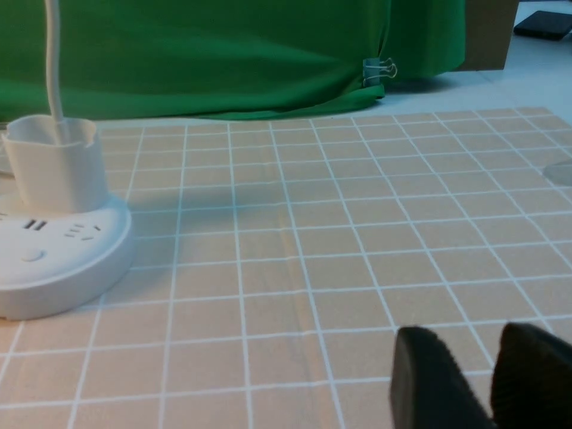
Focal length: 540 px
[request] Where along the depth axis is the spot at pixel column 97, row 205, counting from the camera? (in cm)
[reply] roughly 39.2 centimeters
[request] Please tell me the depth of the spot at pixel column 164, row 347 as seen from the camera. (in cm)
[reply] roughly 32.1 centimeters
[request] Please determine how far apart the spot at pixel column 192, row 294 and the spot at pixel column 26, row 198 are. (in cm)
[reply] roughly 14.4 centimeters
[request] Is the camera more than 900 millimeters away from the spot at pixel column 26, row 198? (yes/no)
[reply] no
